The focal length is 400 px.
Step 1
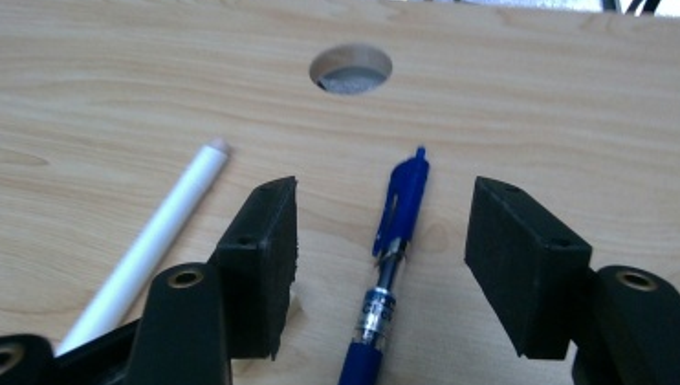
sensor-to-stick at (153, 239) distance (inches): 6
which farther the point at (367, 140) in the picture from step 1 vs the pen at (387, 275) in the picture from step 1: point at (367, 140) in the picture from step 1
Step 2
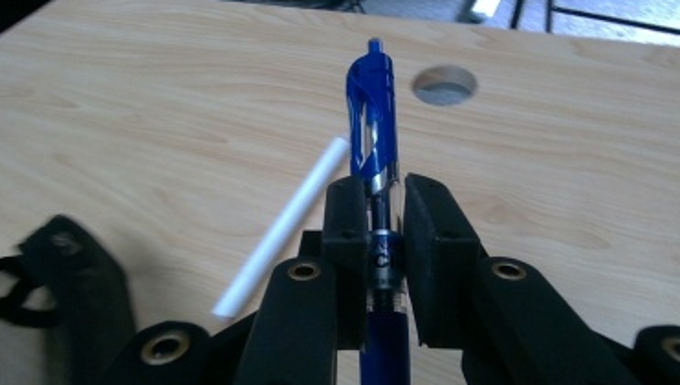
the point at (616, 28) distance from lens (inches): 45
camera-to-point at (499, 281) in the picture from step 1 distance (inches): 3
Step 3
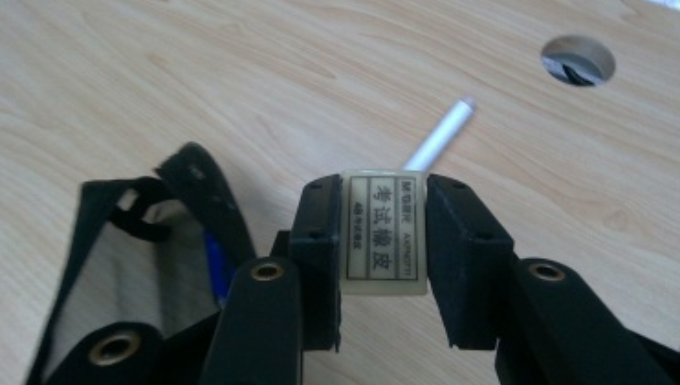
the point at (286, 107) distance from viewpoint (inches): 11
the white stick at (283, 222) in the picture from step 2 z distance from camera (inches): 9
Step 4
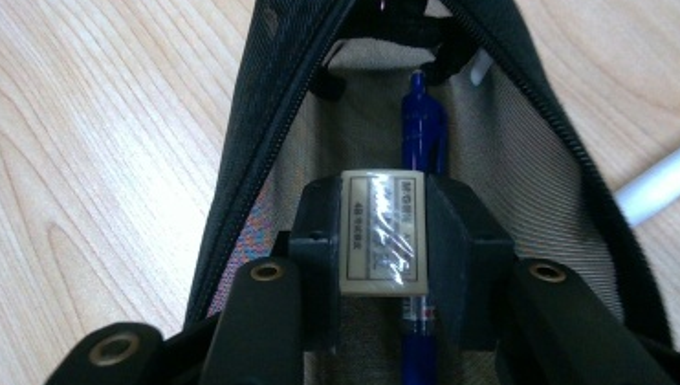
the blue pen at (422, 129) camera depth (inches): 5
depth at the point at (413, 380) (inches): 5
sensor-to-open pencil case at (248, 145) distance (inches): 3
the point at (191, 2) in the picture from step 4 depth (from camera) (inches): 7
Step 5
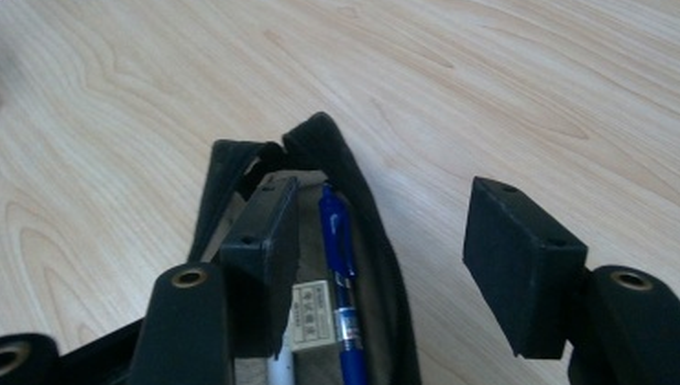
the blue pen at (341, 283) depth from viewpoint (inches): 8
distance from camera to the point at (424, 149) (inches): 10
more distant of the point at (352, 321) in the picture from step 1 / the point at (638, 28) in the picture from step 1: point at (638, 28) in the picture from step 1
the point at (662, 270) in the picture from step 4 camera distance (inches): 5
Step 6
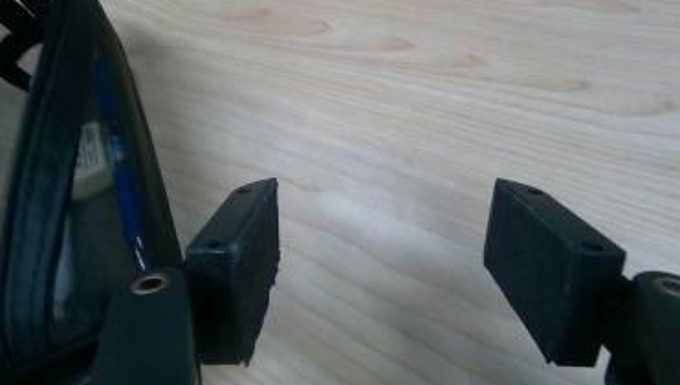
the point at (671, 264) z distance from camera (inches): 5
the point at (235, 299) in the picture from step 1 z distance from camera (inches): 3
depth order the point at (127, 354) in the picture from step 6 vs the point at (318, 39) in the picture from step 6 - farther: point at (318, 39) in the picture from step 6
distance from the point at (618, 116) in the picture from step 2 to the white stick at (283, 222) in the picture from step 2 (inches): 9
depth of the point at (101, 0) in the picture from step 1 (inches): 13
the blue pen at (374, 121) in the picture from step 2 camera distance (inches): 4
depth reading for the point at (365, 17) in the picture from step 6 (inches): 9
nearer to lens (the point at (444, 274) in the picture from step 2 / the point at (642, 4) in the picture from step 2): point at (444, 274) in the picture from step 2
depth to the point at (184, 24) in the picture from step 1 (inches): 11
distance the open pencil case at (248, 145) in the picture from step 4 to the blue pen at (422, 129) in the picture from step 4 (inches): 3
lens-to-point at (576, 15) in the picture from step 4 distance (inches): 6
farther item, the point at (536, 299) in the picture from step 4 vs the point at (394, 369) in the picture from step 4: point at (394, 369) in the picture from step 4
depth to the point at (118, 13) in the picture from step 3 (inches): 14
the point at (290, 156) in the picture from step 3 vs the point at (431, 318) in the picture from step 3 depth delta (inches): 2
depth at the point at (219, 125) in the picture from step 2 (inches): 13
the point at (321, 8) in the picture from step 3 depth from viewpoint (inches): 13
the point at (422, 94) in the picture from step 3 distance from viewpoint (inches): 11
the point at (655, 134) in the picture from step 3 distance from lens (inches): 10
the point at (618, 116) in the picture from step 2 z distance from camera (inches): 10
